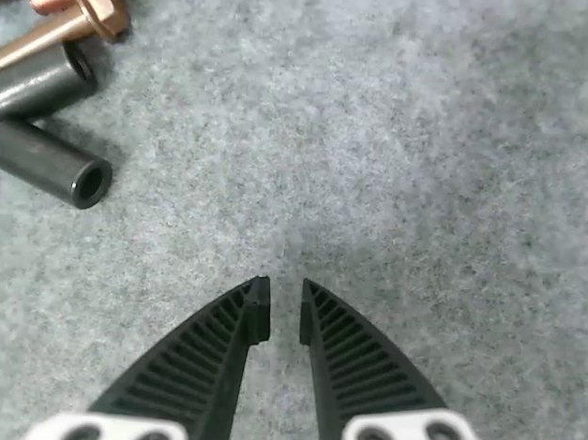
How far away does the spot at 452,404 sit from the point where this was shot?
0.130 metres

Would the spot at 569,377 be more than 0.063 metres from the camera in this shot?
yes

Less than 0.087 metres between the lens and the spot at 215,247?
no

What's the 3D distance the spot at 569,377 to the spot at 295,330?
0.086 metres

So how far away from us is the spot at 550,399 in this picture?
0.128 metres

How far off is the spot at 437,378 from whoever took this picture?
0.132 metres

How far does the spot at 339,39 sit from the spot at 215,247?
0.082 metres

